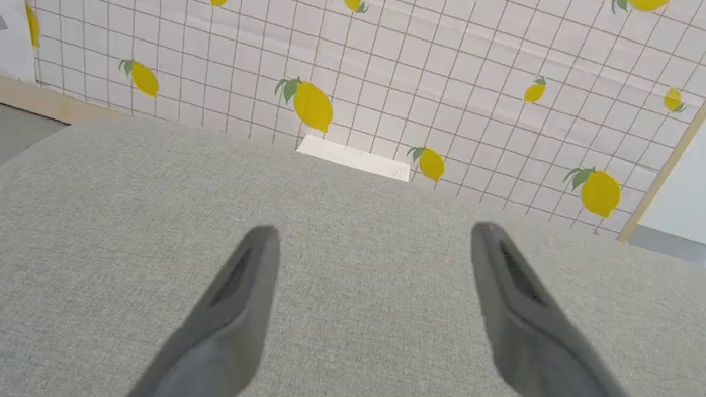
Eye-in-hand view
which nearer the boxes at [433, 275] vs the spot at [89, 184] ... Not in the image.
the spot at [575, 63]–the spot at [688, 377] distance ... 65.8 cm.
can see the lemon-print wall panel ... 1.
